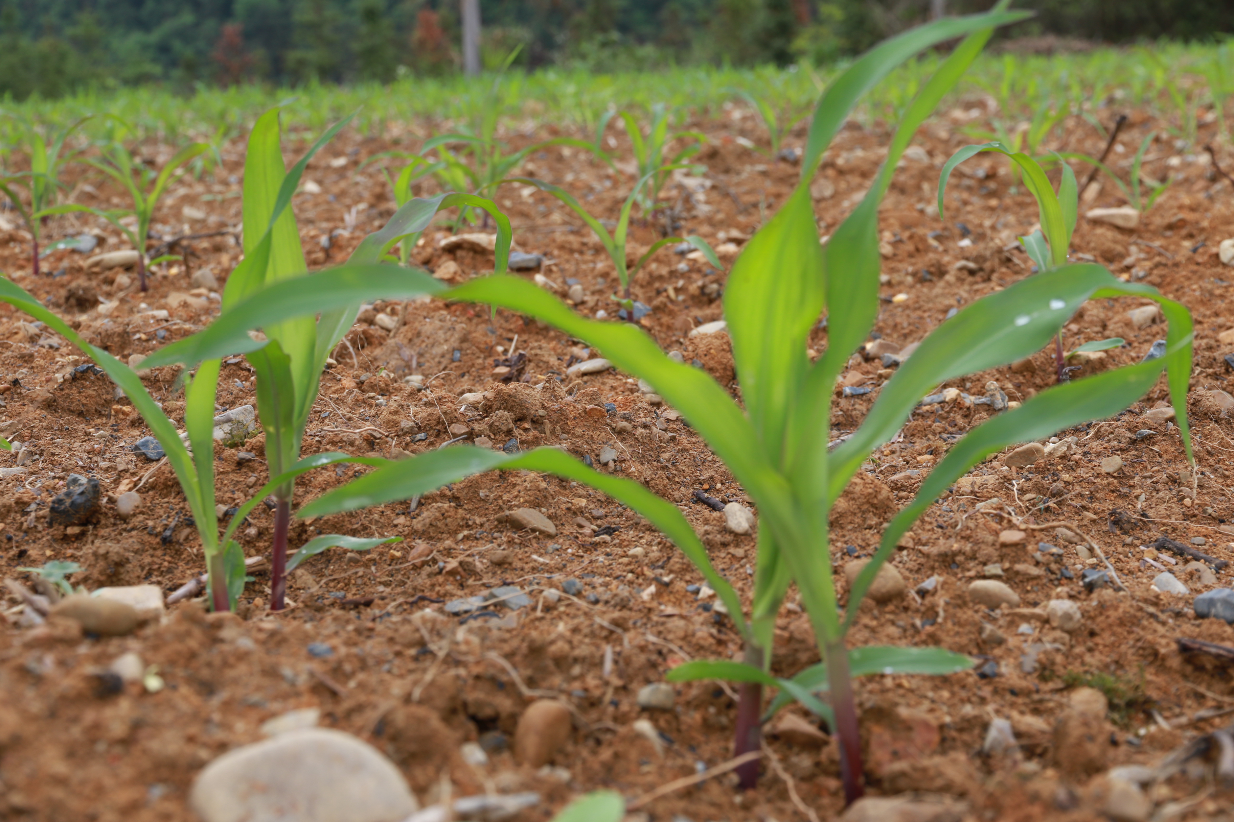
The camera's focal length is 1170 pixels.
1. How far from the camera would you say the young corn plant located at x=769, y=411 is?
364 mm
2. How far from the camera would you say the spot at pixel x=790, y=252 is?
350 mm
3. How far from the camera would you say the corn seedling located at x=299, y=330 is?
448 mm
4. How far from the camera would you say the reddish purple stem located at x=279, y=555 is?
465 mm
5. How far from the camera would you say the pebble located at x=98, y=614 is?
375 mm
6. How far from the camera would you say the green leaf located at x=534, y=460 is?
355 mm
